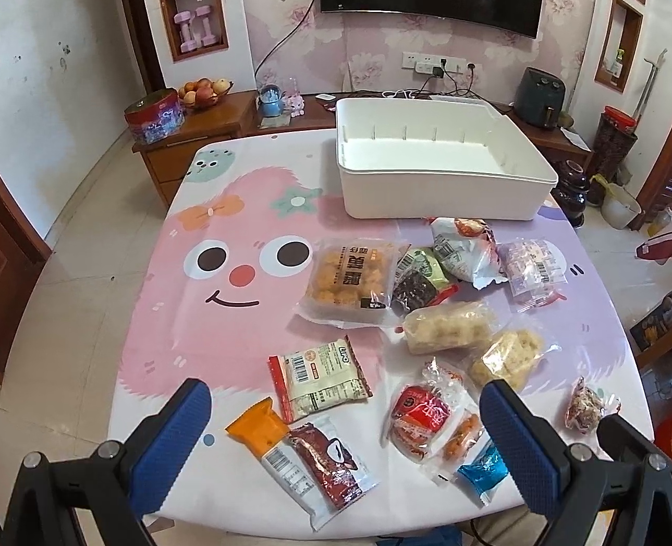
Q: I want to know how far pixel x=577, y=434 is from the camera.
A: approximately 234 mm
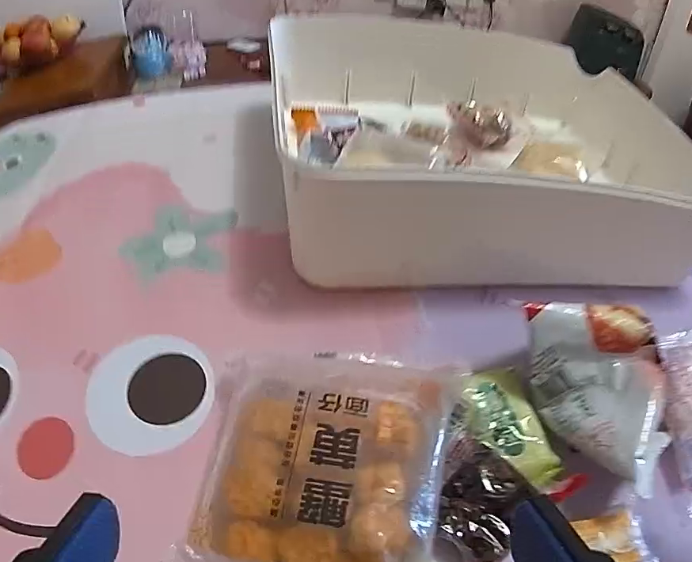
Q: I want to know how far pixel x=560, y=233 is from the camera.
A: approximately 251 mm
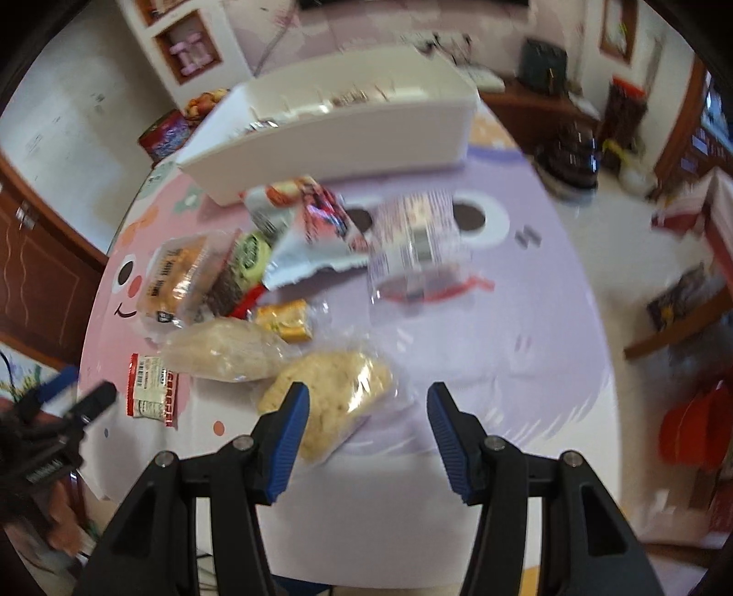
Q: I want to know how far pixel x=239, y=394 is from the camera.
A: approximately 200 mm
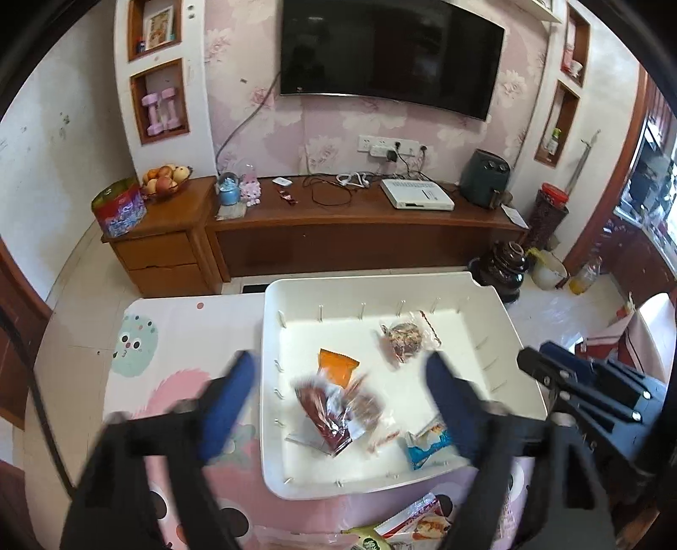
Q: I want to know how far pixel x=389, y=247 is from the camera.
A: approximately 1253 mm
